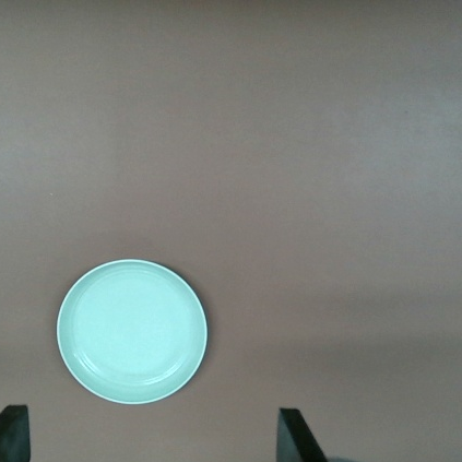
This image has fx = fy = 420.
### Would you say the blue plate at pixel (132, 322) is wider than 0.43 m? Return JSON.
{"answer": false}

